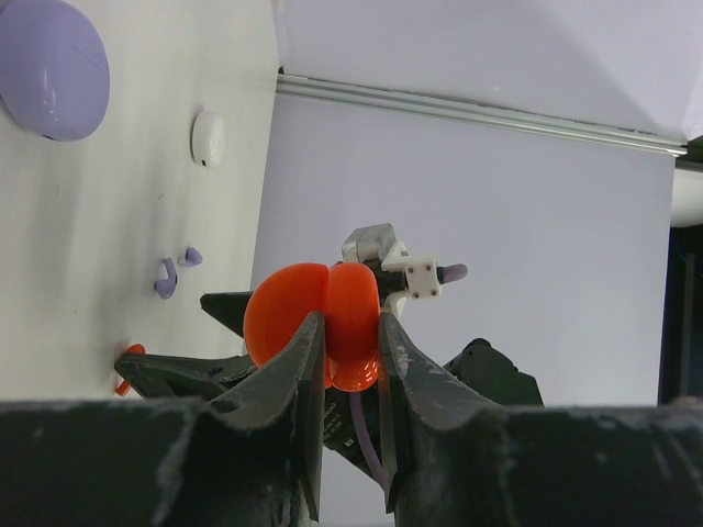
Which is farther away in this picture, pixel 253,200 or pixel 11,193? The farther one is pixel 253,200.
Could you estimate how far pixel 37,55 is from the camera? A rough figure will do. The depth is 6 inches.
Compute the depth of pixel 572,102 in camera coordinates. A rough figure will do. It's roughly 34 inches from the lens.
quick q: pixel 488,102 farther from cam than pixel 49,362? (yes/no) Yes
